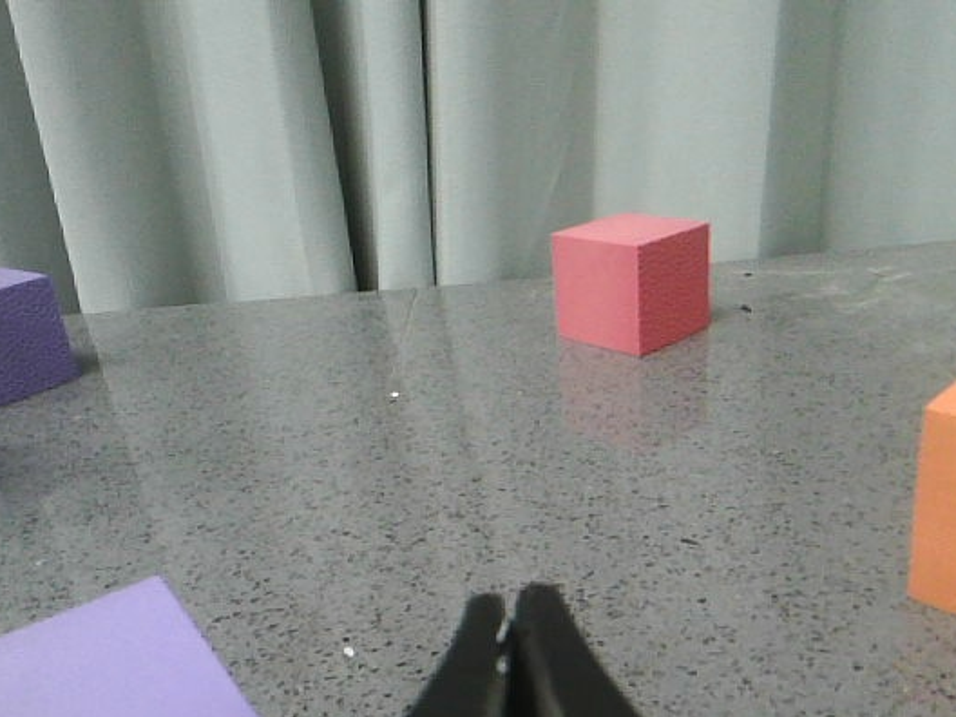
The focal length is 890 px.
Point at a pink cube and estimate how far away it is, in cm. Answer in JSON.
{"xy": [630, 272], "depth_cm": 45.2}
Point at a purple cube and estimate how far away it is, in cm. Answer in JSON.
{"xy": [2, 343], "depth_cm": 47.0}
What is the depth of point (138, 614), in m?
0.185
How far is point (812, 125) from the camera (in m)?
0.622
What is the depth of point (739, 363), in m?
0.451
